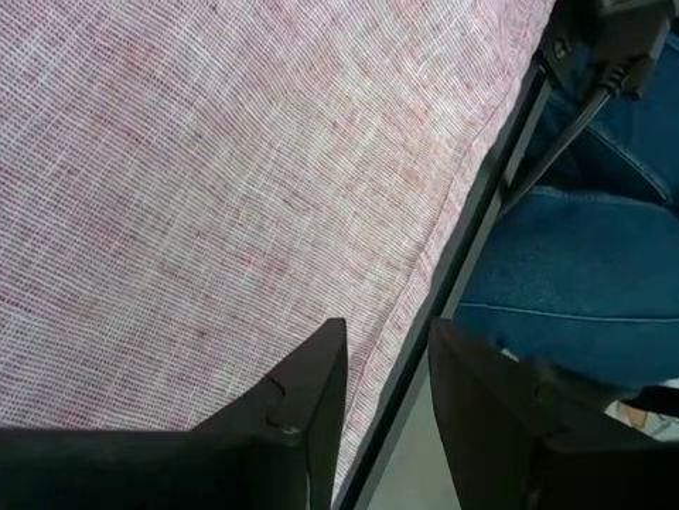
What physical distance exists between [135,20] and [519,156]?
0.151 m

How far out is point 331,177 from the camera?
5.80 inches

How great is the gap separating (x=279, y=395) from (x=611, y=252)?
44.1cm

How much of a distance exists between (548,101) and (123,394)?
0.201m

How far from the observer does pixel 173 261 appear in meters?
0.120

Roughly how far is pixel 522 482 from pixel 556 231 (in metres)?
0.393

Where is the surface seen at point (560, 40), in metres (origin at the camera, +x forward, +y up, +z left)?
(0.197, 0.092, -0.094)

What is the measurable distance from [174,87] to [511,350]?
0.391 metres

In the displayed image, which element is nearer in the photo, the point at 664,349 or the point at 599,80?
the point at 599,80

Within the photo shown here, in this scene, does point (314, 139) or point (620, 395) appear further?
point (620, 395)

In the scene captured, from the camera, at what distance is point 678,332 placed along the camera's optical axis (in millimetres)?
461

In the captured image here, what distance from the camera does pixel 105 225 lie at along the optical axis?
10.9cm

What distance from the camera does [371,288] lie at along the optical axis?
16.2cm

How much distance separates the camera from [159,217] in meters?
0.116

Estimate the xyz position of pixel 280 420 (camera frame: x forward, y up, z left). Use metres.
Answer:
(0.060, -0.022, 0.008)

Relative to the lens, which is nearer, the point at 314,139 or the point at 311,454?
the point at 311,454

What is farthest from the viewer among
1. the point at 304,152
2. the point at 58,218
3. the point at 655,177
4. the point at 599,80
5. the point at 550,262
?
the point at 655,177

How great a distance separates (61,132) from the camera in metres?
0.102

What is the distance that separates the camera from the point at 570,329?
410mm

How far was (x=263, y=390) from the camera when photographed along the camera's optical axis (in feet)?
0.226

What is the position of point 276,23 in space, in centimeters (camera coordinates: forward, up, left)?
(13.0, 6.6, 1.8)

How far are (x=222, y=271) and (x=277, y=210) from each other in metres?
0.025

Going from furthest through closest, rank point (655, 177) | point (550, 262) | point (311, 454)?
point (655, 177) > point (550, 262) > point (311, 454)
